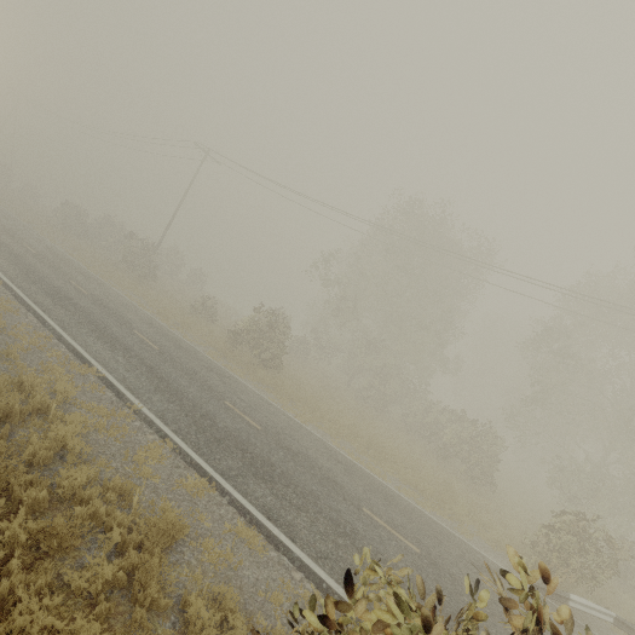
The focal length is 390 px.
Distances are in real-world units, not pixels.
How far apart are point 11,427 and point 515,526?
62.6ft

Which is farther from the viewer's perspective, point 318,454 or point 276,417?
point 276,417

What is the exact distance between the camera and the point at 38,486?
20.2 feet

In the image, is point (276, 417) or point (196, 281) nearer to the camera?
point (276, 417)

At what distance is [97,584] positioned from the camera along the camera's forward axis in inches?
193

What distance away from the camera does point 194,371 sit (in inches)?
591

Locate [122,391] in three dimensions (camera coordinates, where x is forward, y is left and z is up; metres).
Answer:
(10.60, 5.42, -2.07)

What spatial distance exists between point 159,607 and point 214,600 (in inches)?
36.7

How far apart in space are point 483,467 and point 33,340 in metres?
21.1

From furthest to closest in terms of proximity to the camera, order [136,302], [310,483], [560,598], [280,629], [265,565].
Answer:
[136,302] → [560,598] → [310,483] → [265,565] → [280,629]

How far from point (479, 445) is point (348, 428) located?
800 centimetres

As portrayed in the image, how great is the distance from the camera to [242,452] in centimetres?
1042

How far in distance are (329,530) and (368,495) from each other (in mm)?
3384

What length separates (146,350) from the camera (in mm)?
14684

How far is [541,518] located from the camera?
838 inches

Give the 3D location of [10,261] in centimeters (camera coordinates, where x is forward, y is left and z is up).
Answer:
(1718, 1377, 245)

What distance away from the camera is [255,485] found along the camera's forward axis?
30.1 feet

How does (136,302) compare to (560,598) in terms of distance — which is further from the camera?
(136,302)

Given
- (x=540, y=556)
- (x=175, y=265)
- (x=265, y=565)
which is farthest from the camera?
(x=175, y=265)

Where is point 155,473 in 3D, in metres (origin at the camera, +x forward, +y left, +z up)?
(8.01, 3.43, -3.31)

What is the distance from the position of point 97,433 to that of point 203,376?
6.72m

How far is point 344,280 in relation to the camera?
92.1ft

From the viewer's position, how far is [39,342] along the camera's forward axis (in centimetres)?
1120
